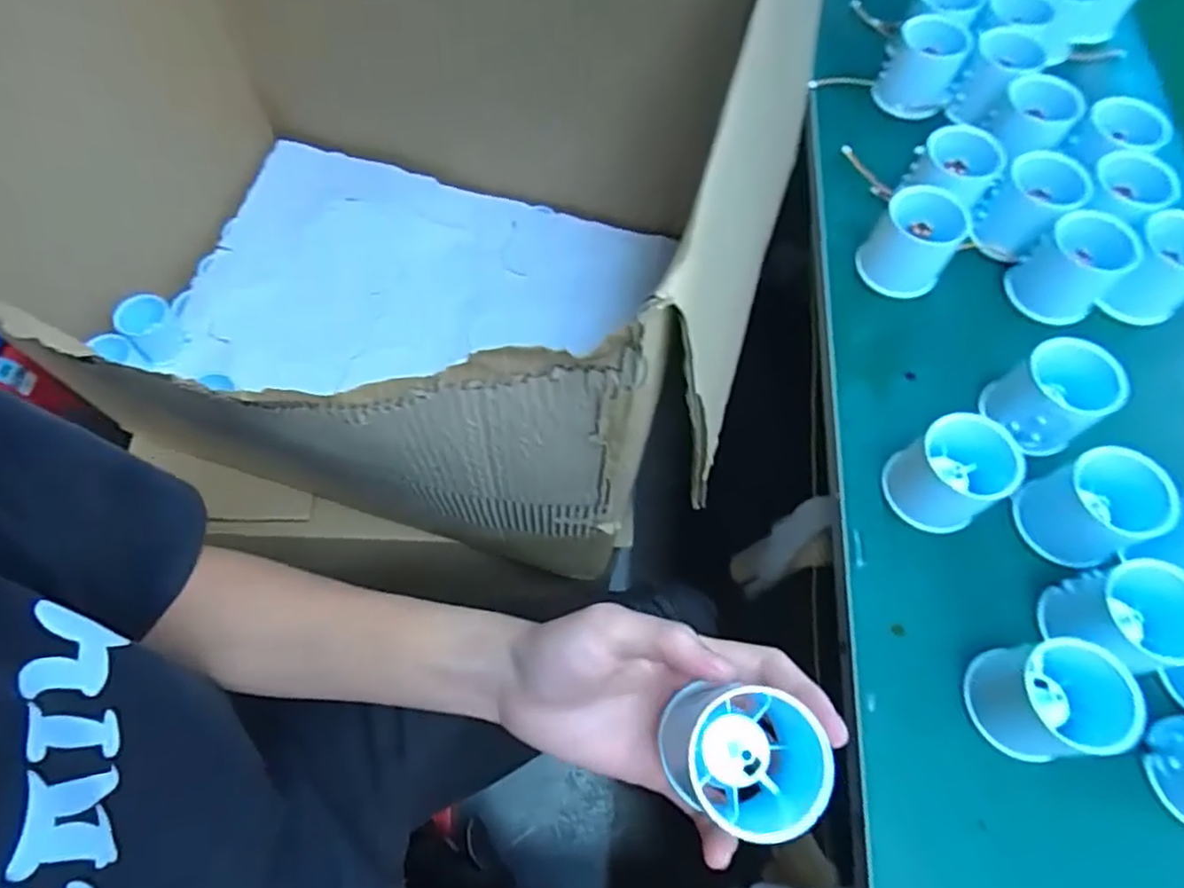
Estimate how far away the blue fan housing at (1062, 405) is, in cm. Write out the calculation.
Opposite edges: (1011, 437), (1113, 356)
Real span ≈ 8.0 cm
Apparent span = √((1113 − 1011)² + (437 − 356)²) = 130 px
Focal length ≈ 660 px
Distance from the camera = focal length × real span ÷ apparent span = 660 × 8.0 ÷ 130 = 40.6 cm
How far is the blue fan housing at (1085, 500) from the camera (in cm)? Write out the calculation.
Opposite edges: (1023, 542), (1166, 473)
Real span ≈ 9.1 cm
Apparent span = √((1166 − 1023)² + (542 − 473)²) = 159 px
Distance from the camera = focal length × real span ÷ apparent span = 660 × 9.1 ÷ 159 = 37.8 cm
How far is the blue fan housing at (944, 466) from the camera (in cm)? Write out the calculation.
Opposite edges: (899, 519), (1007, 431)
Real span ≈ 8.2 cm
Apparent span = √((1007 − 899)² + (519 − 431)²) = 139 px
Distance from the camera = focal length × real span ÷ apparent span = 660 × 8.2 ÷ 139 = 38.9 cm
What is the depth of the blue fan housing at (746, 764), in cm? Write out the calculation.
Opposite edges: (660, 764), (835, 765)
Real span ≈ 7.0 cm
Apparent span = √((835 − 660)² + (765 − 764)²) = 175 px
Distance from the camera = focal length × real span ÷ apparent span = 660 × 7.0 ÷ 175 = 26.4 cm
